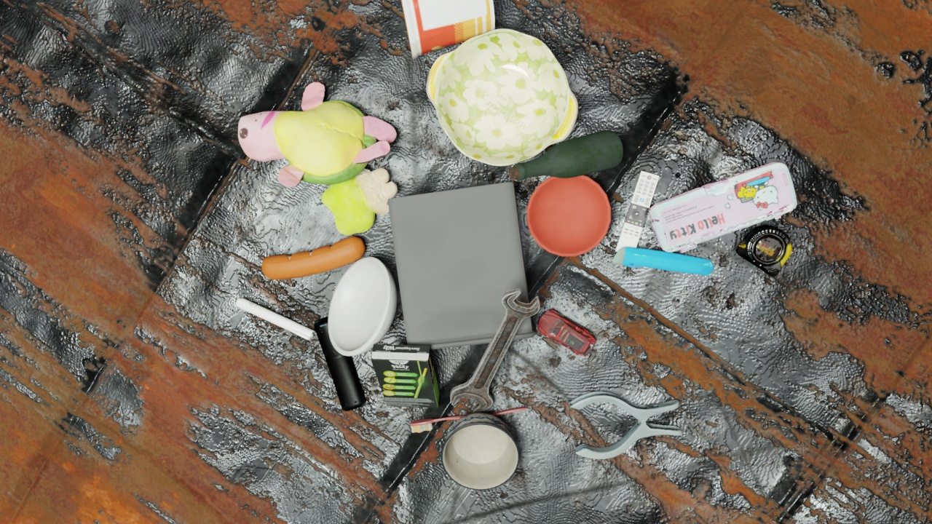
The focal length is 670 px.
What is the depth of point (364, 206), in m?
0.984
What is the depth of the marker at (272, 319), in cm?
105.0
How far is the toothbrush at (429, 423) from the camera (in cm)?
103.7
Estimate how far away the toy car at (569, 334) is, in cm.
100.3
